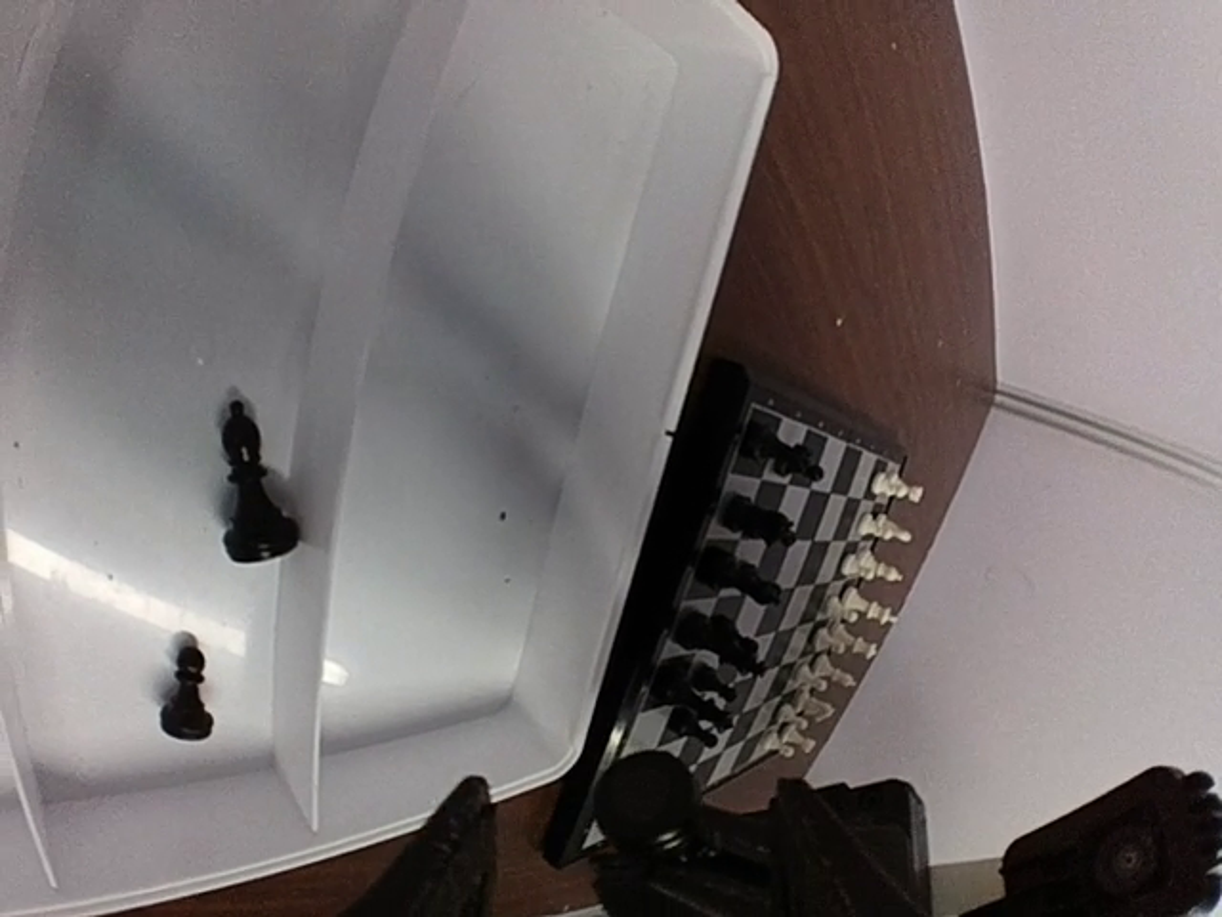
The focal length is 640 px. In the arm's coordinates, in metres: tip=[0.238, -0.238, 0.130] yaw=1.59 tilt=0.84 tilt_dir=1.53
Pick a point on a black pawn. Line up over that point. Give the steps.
Black pawn: at (186, 694)
Going straight down, the gripper lands at: (322, 539)
Offset right in the picture ≈ -0.053 m
Offset up in the picture ≈ -0.024 m
Picture right, in the arm's axes = (cos(yaw), sin(yaw)) = (cos(1.59), sin(1.59)) = (-0.019, 1.000)
Picture up, in the arm's axes = (-sin(yaw), cos(yaw)) = (-1.000, -0.019)
Move = offset right × picture right + offset up × picture up = -0.053 × (-0.019, 1.000) + (-0.024) × (-1.000, -0.019) = (0.025, -0.053) m
Goal = tip + move = (0.238, -0.238) + (0.025, -0.053) = (0.263, -0.291) m
Distance to move = √(0.025² + (-0.053)²) = 0.059 m
Lined up already (within 0.02 m)? 0.059 ≥ 0.02, so no
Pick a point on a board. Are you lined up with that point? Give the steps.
Board: at (818, 554)
Going straight down, the gripper lands at: (322, 539)
Offset right in the picture ≈ 0.287 m
Offset up in the picture ≈ -0.139 m
Picture right, in the arm's axes = (cos(yaw), sin(yaw)) = (cos(1.59), sin(1.59)) = (-0.019, 1.000)
Picture up, in the arm's axes = (-sin(yaw), cos(yaw)) = (-1.000, -0.019)
Move = offset right × picture right + offset up × picture up = 0.287 × (-0.019, 1.000) + (-0.139) × (-1.000, -0.019) = (0.134, 0.290) m
Goal = tip + move = (0.238, -0.238) + (0.134, 0.290) = (0.372, 0.052) m
Distance to move = √(0.134² + 0.290²) = 0.319 m
Lined up (within 0.02 m)? 0.319 ≥ 0.02, so no
